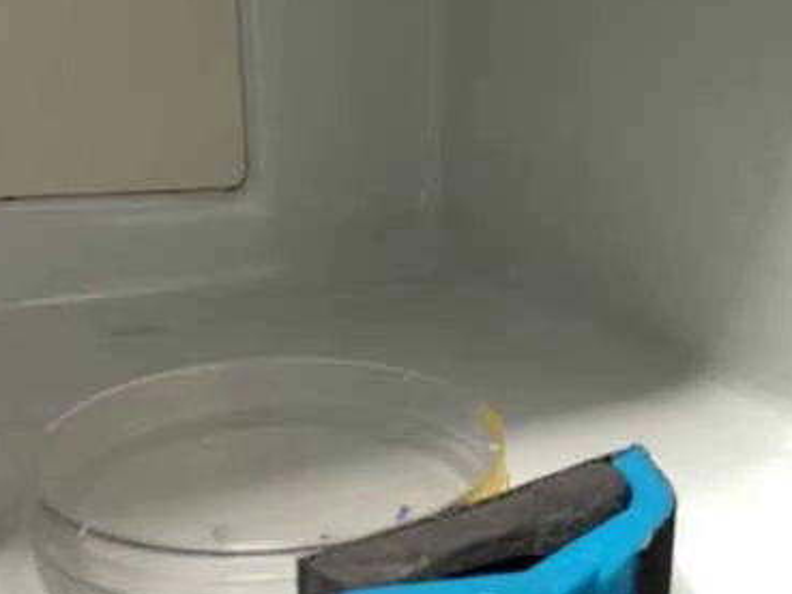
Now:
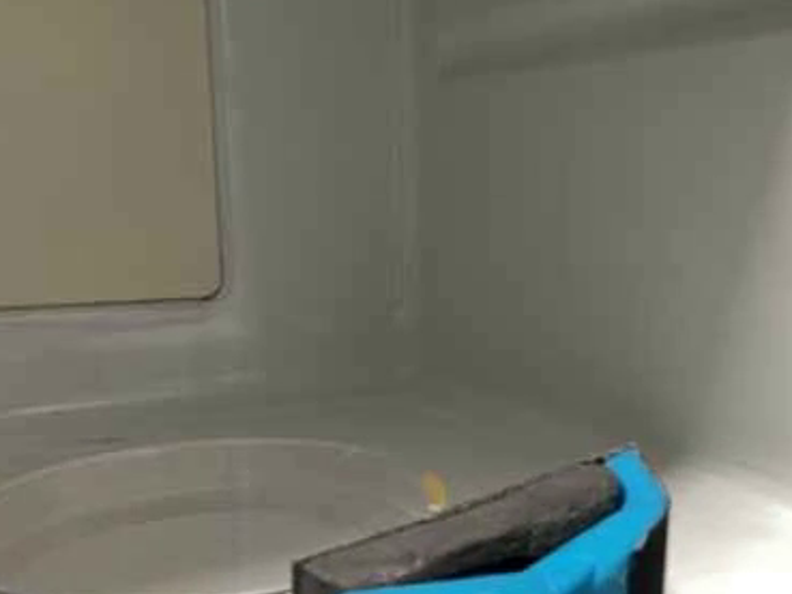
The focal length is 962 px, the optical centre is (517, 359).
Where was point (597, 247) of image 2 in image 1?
[627, 155]
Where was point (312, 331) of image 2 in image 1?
[335, 221]
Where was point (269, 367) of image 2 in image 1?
[293, 256]
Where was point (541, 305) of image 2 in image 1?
[566, 208]
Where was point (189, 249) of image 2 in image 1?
[215, 137]
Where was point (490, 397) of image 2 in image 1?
[510, 294]
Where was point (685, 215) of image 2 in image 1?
[719, 132]
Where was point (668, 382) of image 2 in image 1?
[690, 296]
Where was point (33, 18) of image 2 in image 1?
out of view
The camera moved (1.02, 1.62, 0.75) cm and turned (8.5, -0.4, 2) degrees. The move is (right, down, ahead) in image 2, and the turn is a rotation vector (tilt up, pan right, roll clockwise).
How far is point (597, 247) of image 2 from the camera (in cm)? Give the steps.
In image 1: (627, 155)
Lens distortion: small
Without the rotation = (627, 155) rotated by (-8.5, 0.4, -2) degrees = (627, 297)
Shift in y = 297 − 247 = 50 px
Pixels from centre = 297 − 359 = -62 px
Depth = (focal length × move down − pixels from centre × move ahead) / shift = (962 × 1.62 − (-62) × 0.75) / 50 = (1558.44 − (-46.5)) / 50 = 1604.94 / 50 = 32.1 cm
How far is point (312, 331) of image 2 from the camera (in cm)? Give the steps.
In image 1: (335, 221)
Lens distortion: small
Without the rotation = (335, 221) rotated by (-8.5, 0.4, -2) degrees = (342, 371)
Shift in y = 371 − 331 = 40 px
Pixels from centre = 371 − 359 = 12 px
Depth = (focal length × move down − pixels from centre × move ahead) / shift = (962 × 1.62 − 12 × 0.75) / 40 = (1558.44 − 9) / 40 = 1549.44 / 40 = 38.7 cm
